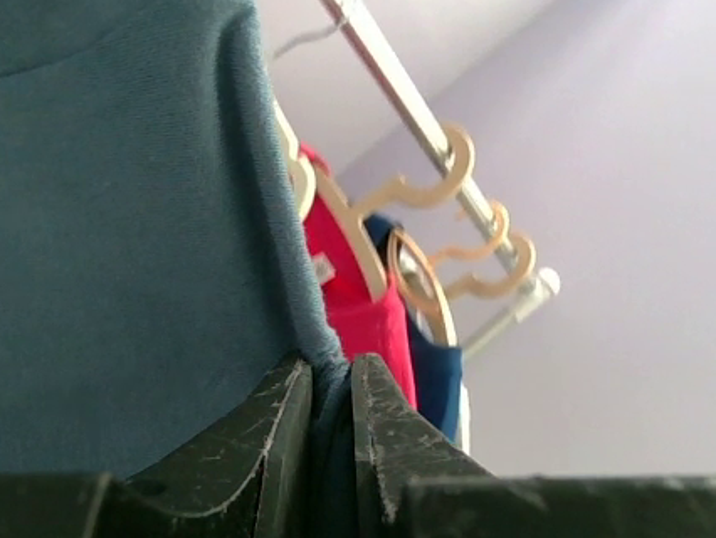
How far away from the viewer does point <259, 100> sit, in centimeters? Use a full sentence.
The range from the camera to point <259, 100> is 14.8cm.

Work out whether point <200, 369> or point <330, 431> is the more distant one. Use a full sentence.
Between point <200, 369> and point <330, 431>, the more distant from the lens is point <200, 369>.

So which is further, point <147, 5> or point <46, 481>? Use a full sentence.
Out of point <147, 5> and point <46, 481>, the one further from the camera is point <147, 5>.

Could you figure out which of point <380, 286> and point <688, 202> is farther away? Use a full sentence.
Out of point <380, 286> and point <688, 202>, the one further from the camera is point <688, 202>.

